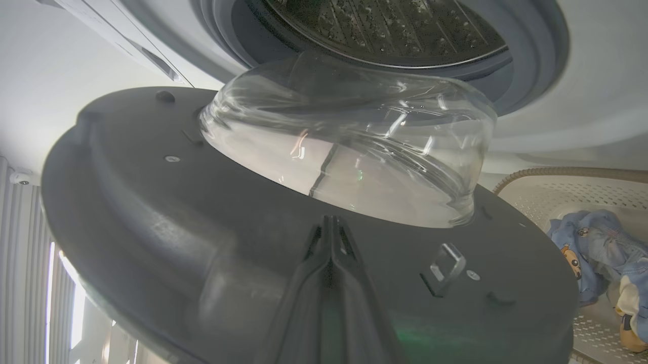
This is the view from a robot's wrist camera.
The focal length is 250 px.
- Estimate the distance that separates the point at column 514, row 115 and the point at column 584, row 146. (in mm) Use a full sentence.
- distance from the point at column 514, row 115 to the point at column 584, row 146 is roughly 95 millimeters
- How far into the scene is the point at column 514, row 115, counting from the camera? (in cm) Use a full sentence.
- The point at column 514, row 115 is at a depth of 29.4 centimeters.
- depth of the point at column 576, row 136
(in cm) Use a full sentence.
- The point at column 576, row 136 appears at a camera distance of 27.8 centimeters.
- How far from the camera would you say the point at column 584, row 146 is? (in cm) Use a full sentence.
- Relative to the camera, the point at column 584, row 146 sits at a depth of 28.7 centimeters.
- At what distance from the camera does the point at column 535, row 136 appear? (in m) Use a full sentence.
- The camera is separated from the point at column 535, row 136 by 0.313 meters.
